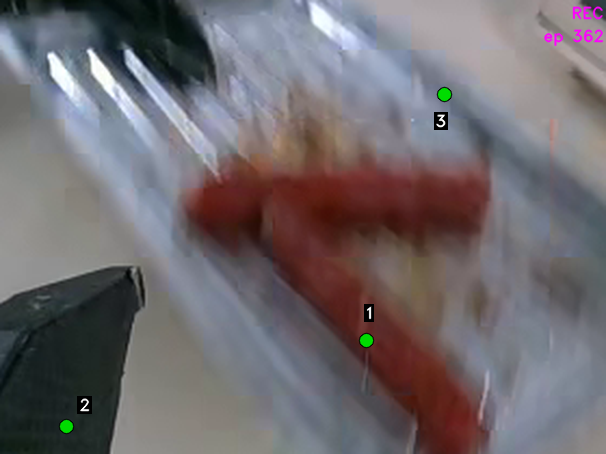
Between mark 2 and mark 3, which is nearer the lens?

mark 2

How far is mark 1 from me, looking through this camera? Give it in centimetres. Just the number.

24.6

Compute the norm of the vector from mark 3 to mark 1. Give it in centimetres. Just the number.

16.3

